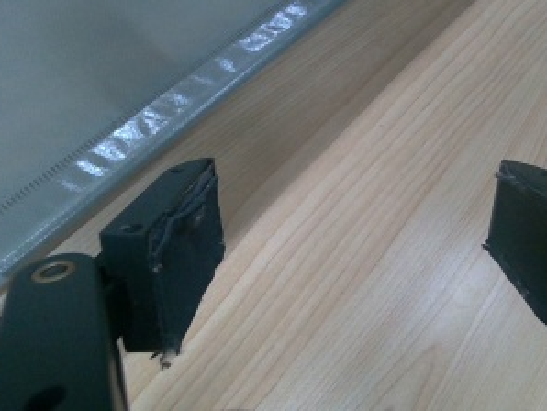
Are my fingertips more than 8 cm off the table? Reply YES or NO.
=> YES
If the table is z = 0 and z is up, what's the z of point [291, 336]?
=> 0.0 cm
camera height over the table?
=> 20.8 cm
